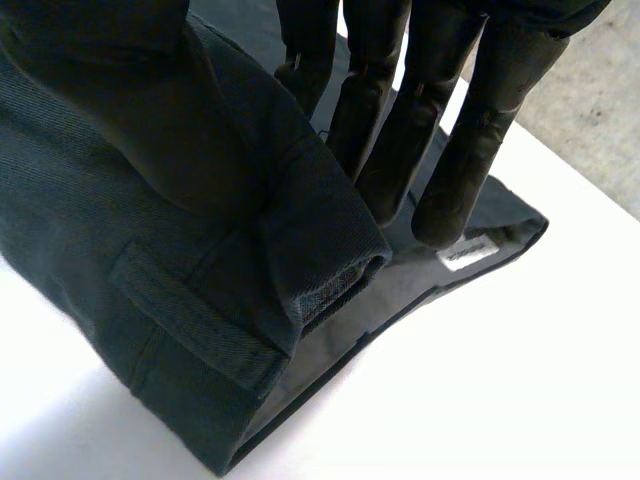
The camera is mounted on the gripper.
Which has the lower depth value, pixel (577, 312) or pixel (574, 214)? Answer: Pixel (577, 312)
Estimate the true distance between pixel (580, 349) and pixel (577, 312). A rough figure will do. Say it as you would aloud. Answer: Four centimetres
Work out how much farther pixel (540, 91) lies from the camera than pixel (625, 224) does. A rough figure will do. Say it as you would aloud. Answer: Nine centimetres
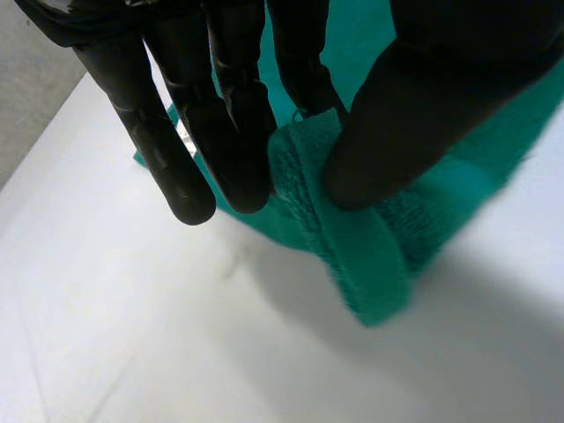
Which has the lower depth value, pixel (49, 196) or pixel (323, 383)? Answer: Pixel (323, 383)
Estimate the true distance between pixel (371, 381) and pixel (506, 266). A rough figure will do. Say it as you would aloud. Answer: Eight centimetres
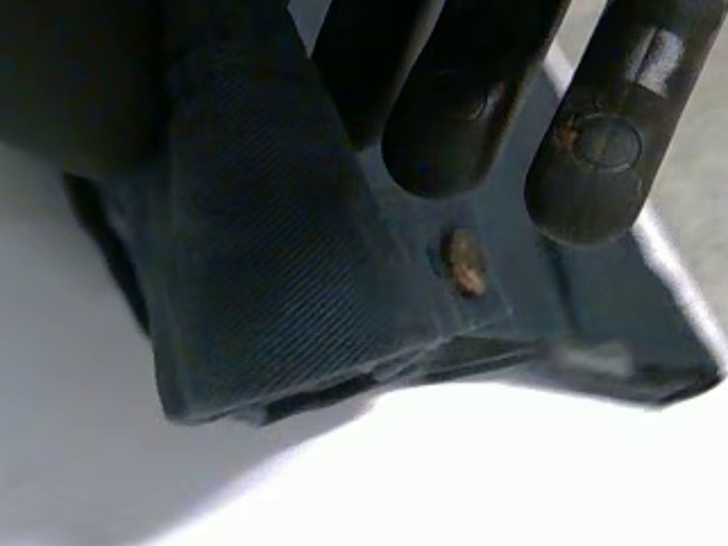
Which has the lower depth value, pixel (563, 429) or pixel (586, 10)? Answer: Pixel (563, 429)
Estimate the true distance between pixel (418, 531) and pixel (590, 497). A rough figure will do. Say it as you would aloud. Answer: Eleven centimetres
